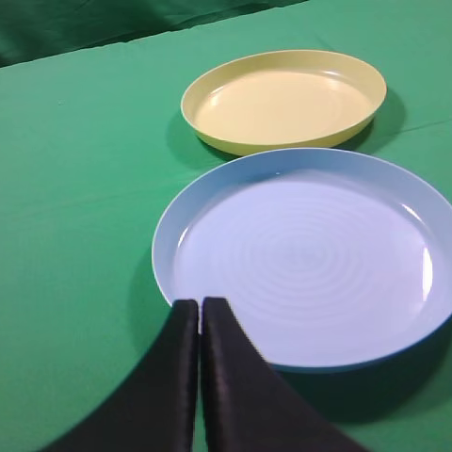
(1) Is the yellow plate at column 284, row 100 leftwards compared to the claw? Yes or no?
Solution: no
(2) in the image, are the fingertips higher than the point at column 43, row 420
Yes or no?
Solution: yes
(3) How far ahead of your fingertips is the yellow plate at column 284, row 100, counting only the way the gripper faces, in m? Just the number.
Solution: 0.397
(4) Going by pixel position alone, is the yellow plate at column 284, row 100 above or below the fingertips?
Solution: above
